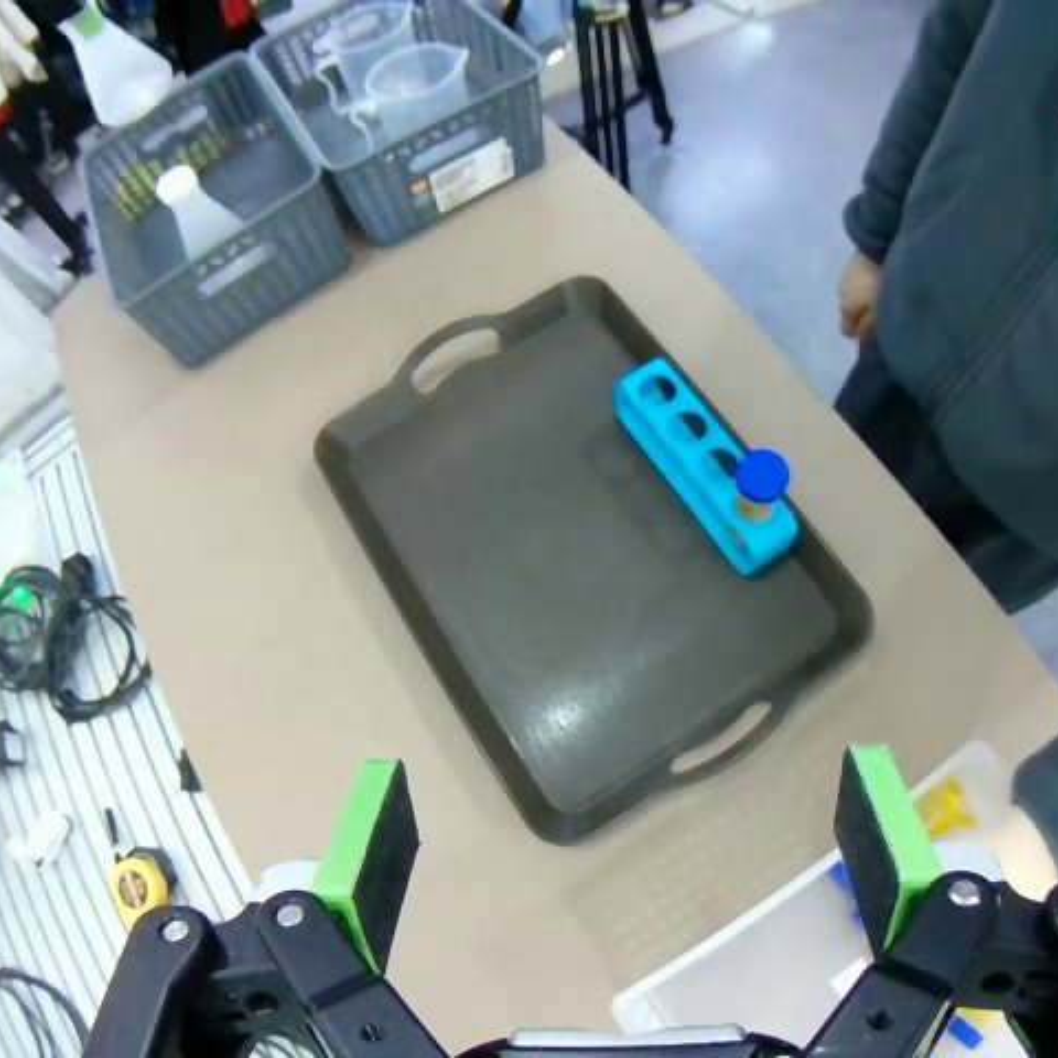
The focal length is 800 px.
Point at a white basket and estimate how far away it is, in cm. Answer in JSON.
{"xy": [743, 959], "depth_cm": 50.0}
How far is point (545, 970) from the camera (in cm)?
50.4
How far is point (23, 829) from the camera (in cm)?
67.9
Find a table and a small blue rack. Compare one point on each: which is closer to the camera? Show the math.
Table: at (241, 441), depth: about 66.8 cm
Small blue rack: at (708, 470), depth: about 56.8 cm
Comparison: 56.8 < 66.8
Closer: small blue rack
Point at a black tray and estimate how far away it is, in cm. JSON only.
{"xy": [549, 642], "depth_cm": 58.2}
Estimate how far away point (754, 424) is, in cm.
63.7
